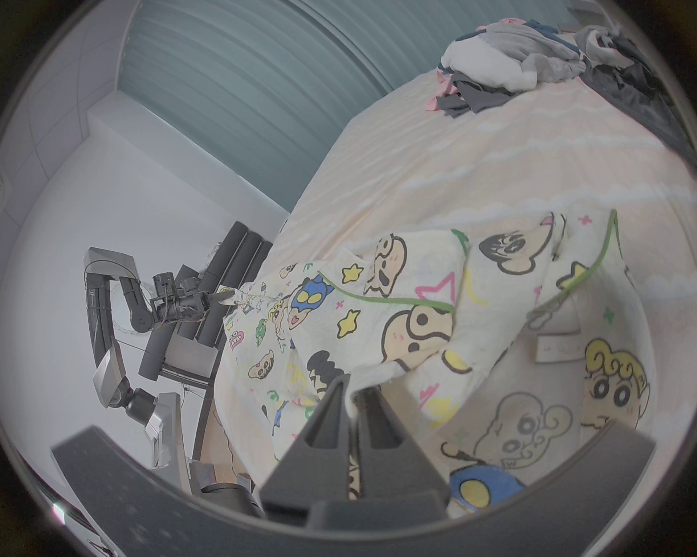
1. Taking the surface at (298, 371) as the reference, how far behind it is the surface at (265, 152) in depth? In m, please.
Around 1.316 meters, I think.
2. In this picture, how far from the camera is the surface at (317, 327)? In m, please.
Looks like 0.161 meters.
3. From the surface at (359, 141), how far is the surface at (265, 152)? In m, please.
Just about 1.466 meters.
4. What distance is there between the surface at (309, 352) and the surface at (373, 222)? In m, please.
I'd say 0.168 meters.
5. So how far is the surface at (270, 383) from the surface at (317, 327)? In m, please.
About 0.104 meters apart.
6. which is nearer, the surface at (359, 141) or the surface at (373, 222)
the surface at (373, 222)
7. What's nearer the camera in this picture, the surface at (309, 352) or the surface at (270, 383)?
the surface at (309, 352)
